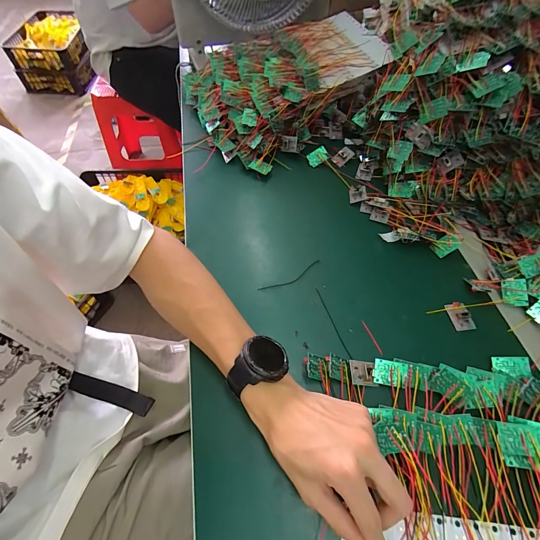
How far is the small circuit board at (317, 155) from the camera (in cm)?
52.0
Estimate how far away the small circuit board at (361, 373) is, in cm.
31.9
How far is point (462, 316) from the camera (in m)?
0.362
